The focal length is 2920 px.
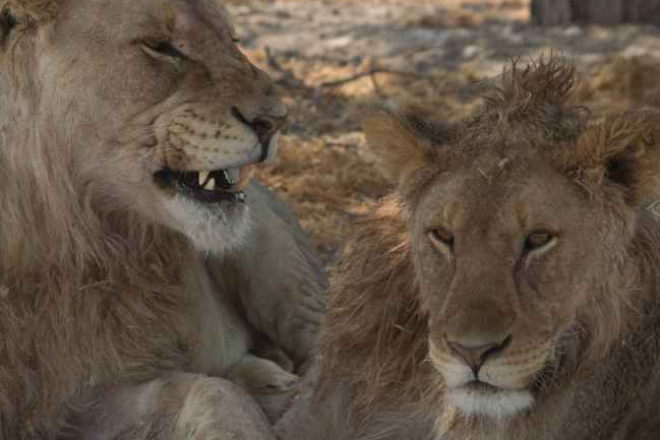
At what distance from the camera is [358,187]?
38.0 feet

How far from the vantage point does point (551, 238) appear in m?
5.88

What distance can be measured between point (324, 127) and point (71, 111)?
6.16 m

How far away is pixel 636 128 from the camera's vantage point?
5.93 metres

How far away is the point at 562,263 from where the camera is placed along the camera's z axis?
590 cm

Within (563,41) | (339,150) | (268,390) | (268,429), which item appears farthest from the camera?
(563,41)

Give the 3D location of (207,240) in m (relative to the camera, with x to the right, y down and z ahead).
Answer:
(-0.29, 0.05, 6.95)

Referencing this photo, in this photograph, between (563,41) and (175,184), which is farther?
(563,41)

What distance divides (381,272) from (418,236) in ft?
2.73

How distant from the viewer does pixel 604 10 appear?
632 inches

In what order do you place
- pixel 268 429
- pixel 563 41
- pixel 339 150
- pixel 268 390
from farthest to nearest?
pixel 563 41
pixel 339 150
pixel 268 390
pixel 268 429

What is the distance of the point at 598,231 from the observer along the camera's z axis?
6078mm

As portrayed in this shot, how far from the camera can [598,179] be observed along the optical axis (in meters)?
6.03

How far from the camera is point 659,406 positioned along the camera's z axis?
6.67 m

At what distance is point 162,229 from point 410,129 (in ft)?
4.38

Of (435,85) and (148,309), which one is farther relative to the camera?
(435,85)

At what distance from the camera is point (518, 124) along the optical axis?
625 centimetres

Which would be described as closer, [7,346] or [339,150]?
[7,346]

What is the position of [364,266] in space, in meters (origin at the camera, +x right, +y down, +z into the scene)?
(0.09, 0.12, 7.21)

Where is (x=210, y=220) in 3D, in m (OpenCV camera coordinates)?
(-0.28, 0.00, 6.91)

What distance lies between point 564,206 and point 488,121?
0.45 m

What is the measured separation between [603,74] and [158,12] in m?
6.58

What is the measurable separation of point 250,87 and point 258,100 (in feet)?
0.18
